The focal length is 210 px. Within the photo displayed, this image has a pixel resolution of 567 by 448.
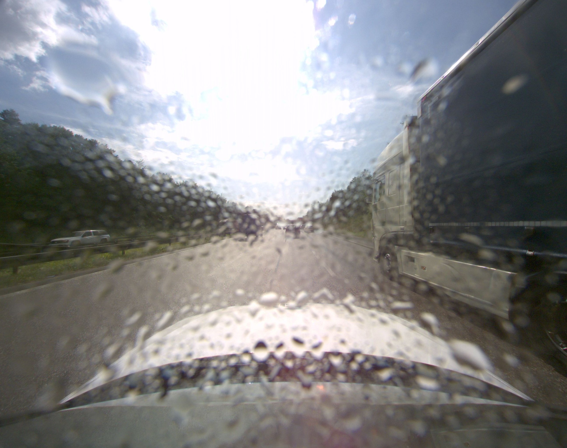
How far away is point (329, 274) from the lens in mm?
6473

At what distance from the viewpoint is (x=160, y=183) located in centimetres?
6424

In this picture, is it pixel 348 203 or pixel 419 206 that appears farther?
pixel 348 203

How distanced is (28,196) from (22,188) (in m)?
1.75

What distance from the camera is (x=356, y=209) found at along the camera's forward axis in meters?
50.7

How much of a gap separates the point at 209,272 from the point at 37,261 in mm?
5257

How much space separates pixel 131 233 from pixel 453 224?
52.5m

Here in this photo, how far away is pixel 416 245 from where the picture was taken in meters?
4.45

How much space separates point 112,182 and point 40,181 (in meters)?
9.14

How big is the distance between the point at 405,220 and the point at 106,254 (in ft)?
43.2

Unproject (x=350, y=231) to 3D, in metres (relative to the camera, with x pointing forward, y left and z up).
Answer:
(38.69, -11.53, -1.58)

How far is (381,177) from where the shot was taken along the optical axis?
6.28m

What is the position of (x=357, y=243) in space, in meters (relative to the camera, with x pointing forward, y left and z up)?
(16.37, -5.40, -1.56)

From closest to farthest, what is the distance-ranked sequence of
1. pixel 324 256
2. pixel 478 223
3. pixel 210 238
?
pixel 478 223 < pixel 324 256 < pixel 210 238

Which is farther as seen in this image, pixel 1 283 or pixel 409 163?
pixel 1 283

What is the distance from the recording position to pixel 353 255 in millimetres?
10316

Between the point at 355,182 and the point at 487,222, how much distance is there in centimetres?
7227

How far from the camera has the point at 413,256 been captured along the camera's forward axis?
4.56 metres

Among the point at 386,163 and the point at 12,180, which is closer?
the point at 386,163

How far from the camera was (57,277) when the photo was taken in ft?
21.6

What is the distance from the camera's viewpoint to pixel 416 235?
14.5ft

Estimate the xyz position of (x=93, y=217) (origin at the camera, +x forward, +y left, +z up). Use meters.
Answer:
(38.62, 35.26, 0.96)

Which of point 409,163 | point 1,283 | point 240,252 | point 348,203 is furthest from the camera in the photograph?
point 348,203
